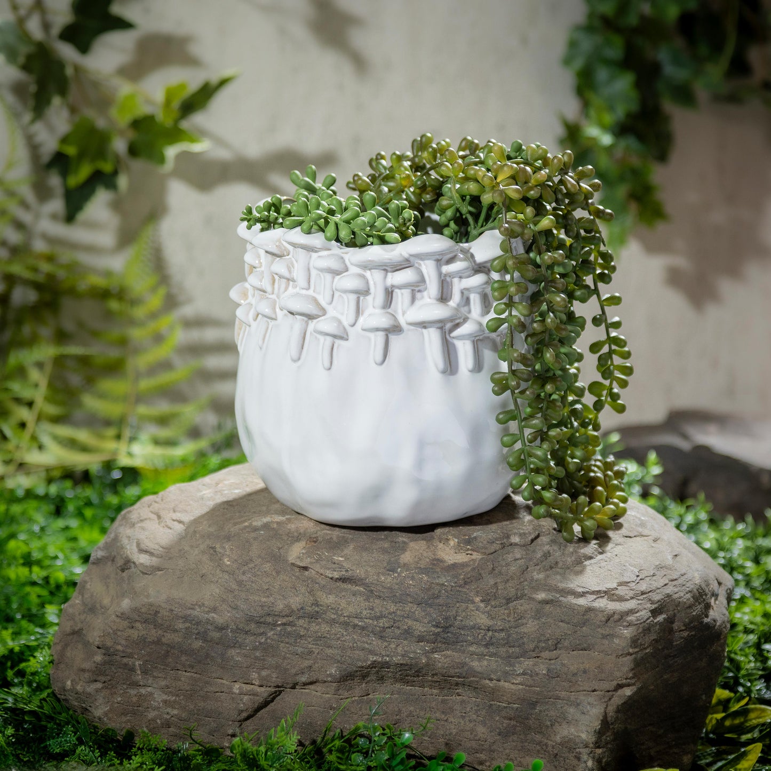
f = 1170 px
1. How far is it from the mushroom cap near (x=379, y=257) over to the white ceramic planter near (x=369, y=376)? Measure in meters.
0.07 meters
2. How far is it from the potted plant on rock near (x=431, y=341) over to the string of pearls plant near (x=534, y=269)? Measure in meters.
0.07 meters
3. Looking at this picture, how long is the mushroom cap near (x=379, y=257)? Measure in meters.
0.03 meters
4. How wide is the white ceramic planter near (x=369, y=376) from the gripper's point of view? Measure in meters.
0.16 meters
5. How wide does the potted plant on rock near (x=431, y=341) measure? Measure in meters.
0.22 meters
